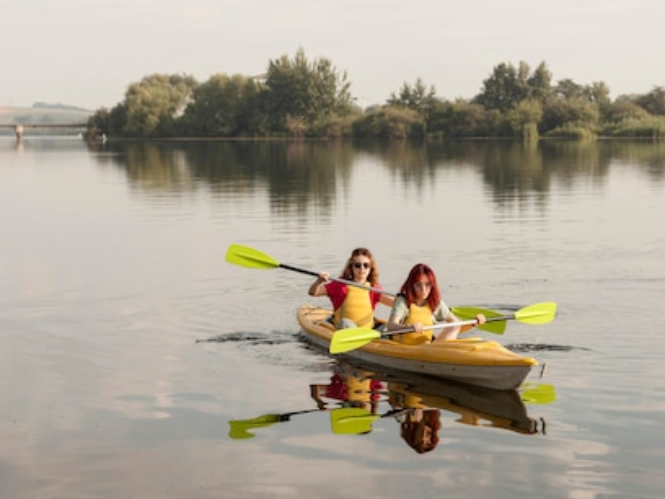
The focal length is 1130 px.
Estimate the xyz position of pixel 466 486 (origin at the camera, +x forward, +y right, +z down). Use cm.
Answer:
(882, 105, 186)

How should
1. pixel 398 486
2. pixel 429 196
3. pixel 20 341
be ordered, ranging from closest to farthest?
pixel 398 486 < pixel 20 341 < pixel 429 196

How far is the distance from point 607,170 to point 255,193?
20.7 metres

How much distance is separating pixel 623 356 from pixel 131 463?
6.44 meters

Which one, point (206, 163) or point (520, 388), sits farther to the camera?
point (206, 163)

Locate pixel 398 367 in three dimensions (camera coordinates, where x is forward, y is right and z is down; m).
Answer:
(13.09, 0.76, 1.37)

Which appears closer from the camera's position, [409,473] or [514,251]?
[409,473]

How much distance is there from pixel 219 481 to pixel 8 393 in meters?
4.19

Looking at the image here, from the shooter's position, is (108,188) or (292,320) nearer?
(292,320)

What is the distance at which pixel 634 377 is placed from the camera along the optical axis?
1231cm

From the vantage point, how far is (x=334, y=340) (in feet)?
42.3

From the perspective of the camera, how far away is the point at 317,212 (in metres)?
33.9

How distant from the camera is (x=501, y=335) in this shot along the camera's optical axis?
15.3 meters

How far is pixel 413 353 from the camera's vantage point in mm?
12805

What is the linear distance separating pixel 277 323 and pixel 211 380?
154 inches

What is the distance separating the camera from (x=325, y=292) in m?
15.6

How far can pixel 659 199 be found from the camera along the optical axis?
1459 inches

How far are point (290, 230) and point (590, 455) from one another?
64.7 ft

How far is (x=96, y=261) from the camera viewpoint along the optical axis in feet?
76.9

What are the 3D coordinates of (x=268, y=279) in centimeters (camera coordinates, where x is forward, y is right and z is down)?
(2080, -118, 55)

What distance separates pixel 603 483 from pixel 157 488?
11.6ft

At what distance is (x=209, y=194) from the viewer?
41610 mm

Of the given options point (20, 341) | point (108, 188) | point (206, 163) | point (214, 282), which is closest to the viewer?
point (20, 341)
